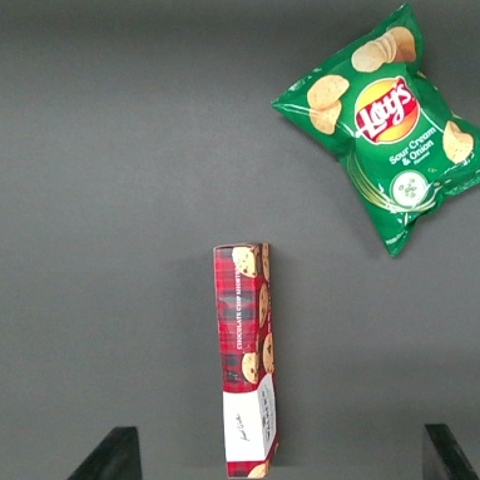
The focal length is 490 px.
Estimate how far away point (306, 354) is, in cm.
56.7
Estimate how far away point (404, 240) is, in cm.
52.8
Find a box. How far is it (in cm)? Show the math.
Location: (241, 263)
Edges: (240, 245), (252, 478)
Size in pixels = √((252 - 240)² + (478 - 245)²) = 233 px
Physical size ≈ 23.1 cm
Depth = focal length × physical size / size in pixels = 490 × 23.1 / 233 = 48.6 cm
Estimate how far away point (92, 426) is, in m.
0.575
